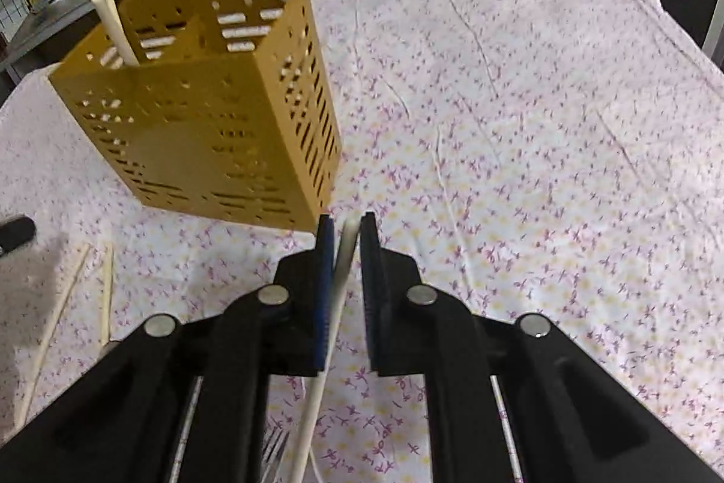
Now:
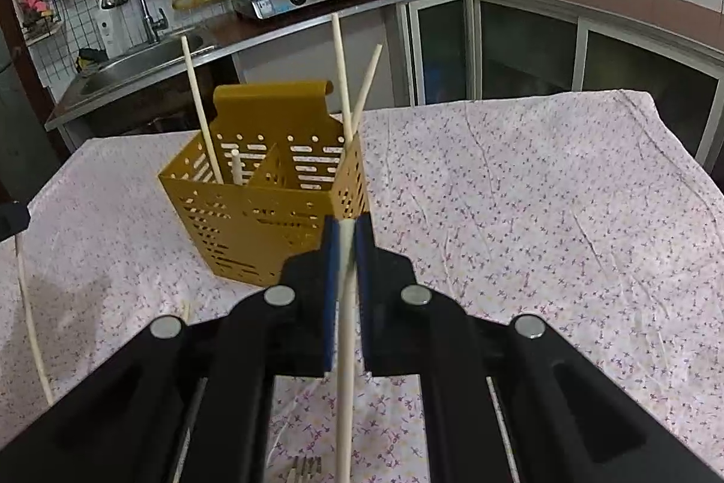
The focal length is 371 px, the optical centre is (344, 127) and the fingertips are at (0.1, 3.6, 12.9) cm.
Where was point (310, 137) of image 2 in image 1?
out of view
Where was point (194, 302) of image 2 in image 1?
[117, 243]
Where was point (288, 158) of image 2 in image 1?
[216, 34]
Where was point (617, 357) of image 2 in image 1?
[670, 300]
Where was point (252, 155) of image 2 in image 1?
[171, 39]
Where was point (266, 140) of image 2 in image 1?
[186, 13]
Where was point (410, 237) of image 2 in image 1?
[390, 137]
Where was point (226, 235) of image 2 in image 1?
[138, 148]
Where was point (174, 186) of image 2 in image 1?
[66, 87]
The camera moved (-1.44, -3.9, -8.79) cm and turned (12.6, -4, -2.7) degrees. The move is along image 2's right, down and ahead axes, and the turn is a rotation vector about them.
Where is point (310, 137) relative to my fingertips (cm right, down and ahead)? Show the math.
Match in image 1: out of view, so can't triangulate
Estimated depth ≈ 30.4 cm
Right of the camera = (x - centre x) · depth / focal length = (310 - 344) · 30.4 / 371 = -2.8 cm
Down from the camera = (y - centre y) · depth / focal length = (137 - 127) · 30.4 / 371 = 0.8 cm
Offset = (right, down, depth) - fingertips = (-2.8, 0.8, 30.4) - (0.1, 3.6, 12.9) = (-2.9, -2.8, 17.5) cm
Would the fingertips close on that exact spot? no
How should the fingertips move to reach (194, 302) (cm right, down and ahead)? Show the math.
Match in image 1: (117, 243)
Lens distortion: too large to triangulate
Estimated depth ≈ 30.4 cm
Right of the camera ≈ -14.3 cm
Down from the camera ≈ 16.7 cm
Offset = (right, down, depth) - fingertips = (-14.3, 16.7, 30.4) - (0.1, 3.6, 12.9) = (-14.4, 13.1, 17.5) cm
Would the fingertips close on that exact spot? no
